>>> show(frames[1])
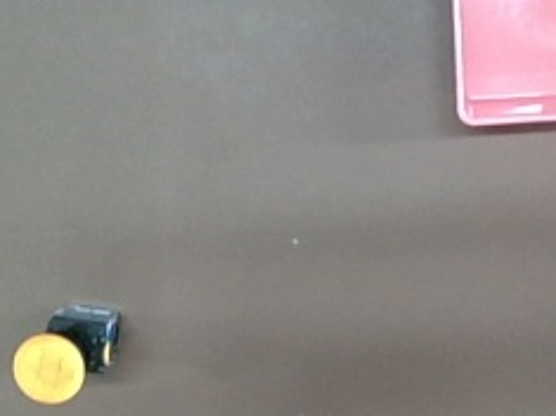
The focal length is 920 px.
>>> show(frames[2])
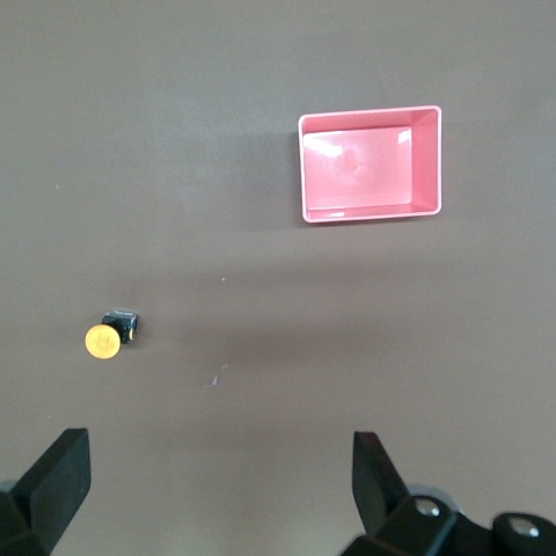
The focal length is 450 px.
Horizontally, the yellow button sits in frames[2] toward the left.
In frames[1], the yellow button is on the left.
